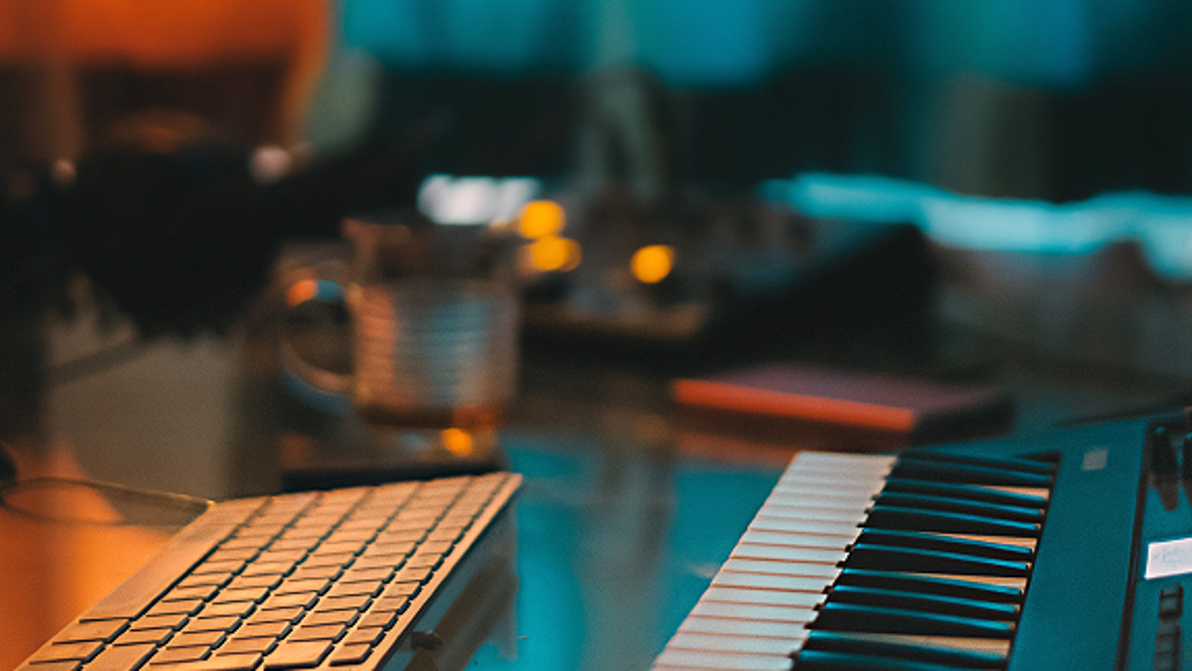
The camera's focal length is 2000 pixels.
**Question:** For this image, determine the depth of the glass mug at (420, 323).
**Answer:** ~97 cm

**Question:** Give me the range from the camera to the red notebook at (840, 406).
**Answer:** ~99 cm

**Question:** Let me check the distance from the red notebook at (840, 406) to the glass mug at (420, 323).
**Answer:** ~21 cm

